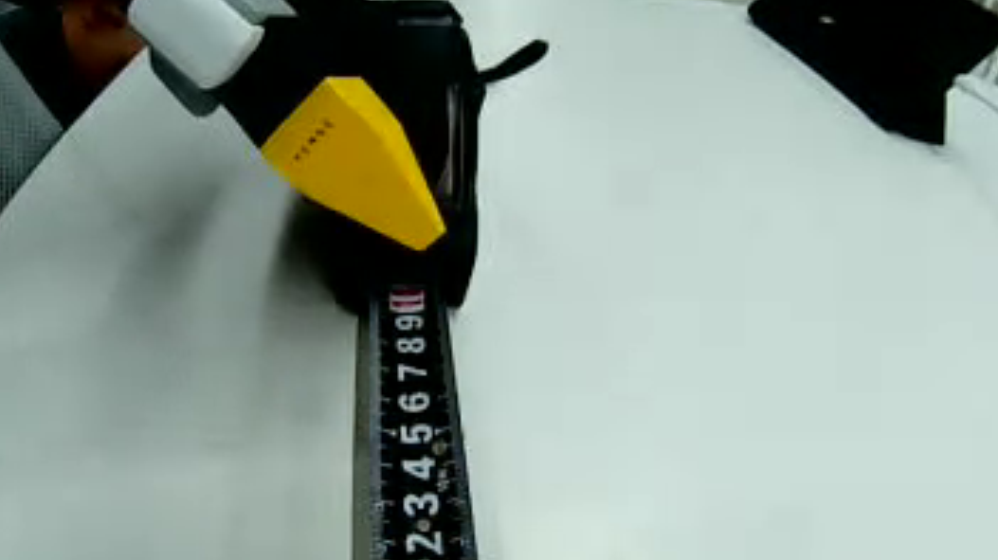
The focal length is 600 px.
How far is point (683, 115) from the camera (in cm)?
31.3
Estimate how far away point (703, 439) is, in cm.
16.6
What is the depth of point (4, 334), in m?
0.188
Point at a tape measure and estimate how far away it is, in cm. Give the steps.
Location: (422, 527)
Edge pixels: (365, 473), (464, 460)
Span in pixels = √((464 - 365)² + (473 - 460)²) = 100 px
Physical span ≈ 2.2 cm
Distance from the camera = focal length · physical span / span in pixels = 600 · 2.2 / 100 = 13.2 cm
